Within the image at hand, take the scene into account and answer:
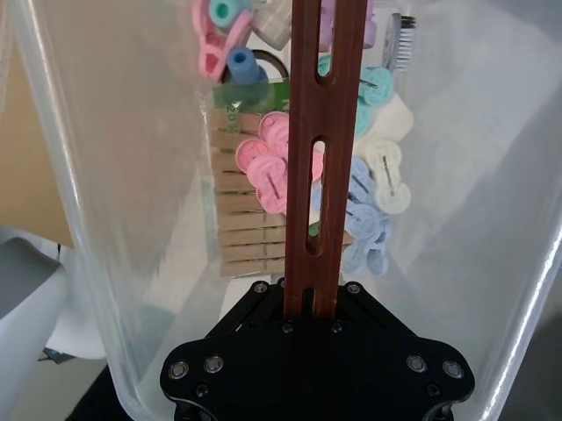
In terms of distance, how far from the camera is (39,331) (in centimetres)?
54.8

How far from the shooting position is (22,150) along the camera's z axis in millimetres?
418

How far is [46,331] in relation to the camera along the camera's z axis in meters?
0.575

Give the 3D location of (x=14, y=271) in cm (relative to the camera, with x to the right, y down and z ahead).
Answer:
(-37.5, 8.6, 48.4)

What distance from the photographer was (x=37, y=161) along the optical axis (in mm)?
426

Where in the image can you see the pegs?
(272,166)

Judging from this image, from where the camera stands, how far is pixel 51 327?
586 millimetres

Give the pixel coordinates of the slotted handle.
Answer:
(320, 132)

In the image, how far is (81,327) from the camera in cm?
70.3

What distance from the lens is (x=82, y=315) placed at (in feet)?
2.207

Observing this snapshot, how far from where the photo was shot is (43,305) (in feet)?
1.693

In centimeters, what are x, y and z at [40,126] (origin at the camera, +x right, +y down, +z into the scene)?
(-28.3, -10.0, 40.5)

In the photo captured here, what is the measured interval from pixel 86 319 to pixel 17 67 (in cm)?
49.5
